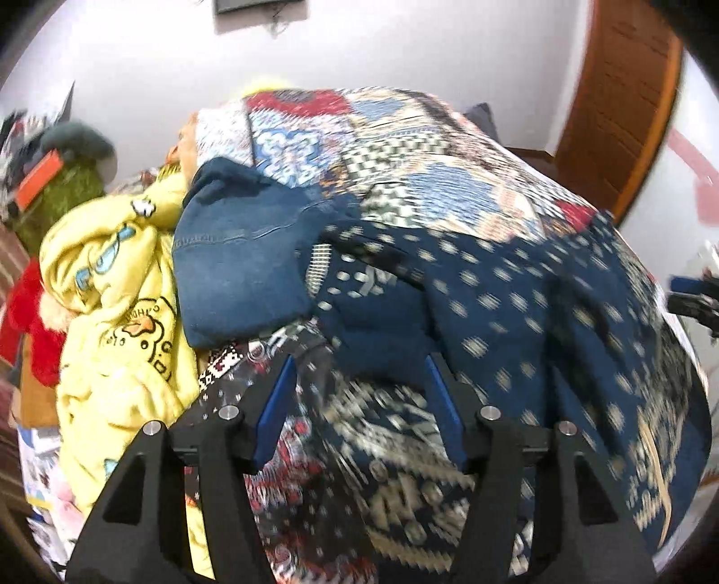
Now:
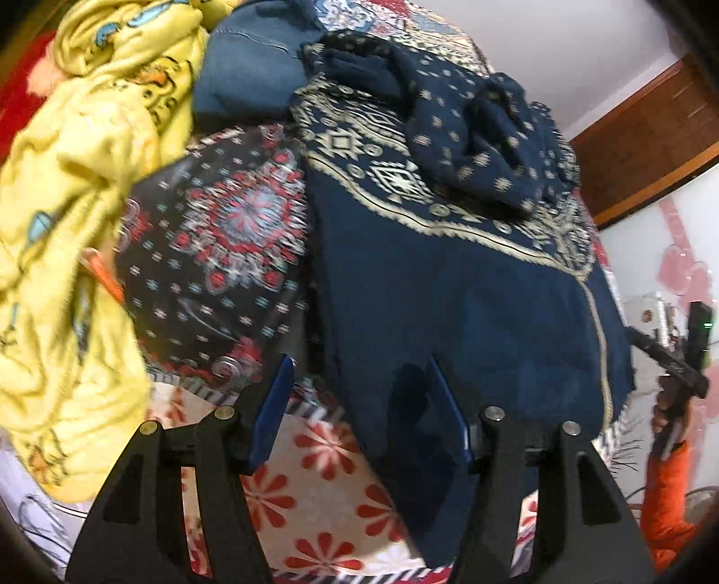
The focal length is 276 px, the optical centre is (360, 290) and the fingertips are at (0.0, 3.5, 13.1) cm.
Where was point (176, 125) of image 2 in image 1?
[181, 360]
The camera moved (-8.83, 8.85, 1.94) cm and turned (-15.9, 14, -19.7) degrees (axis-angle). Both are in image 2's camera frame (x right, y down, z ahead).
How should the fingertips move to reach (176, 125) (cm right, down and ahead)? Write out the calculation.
In image 1: (181, 360)
Lens distortion: too large to triangulate
Estimated depth ≈ 18.0 cm
Right of the camera ≈ -17.2 cm
Down from the camera ≈ -15.4 cm
From the fingertips = (right, down, depth) - fingertips = (-17.2, -15.4, 18.0) - (0.0, 3.5, 13.1) = (-17.2, -18.9, 4.9) cm
Between the fingers? no
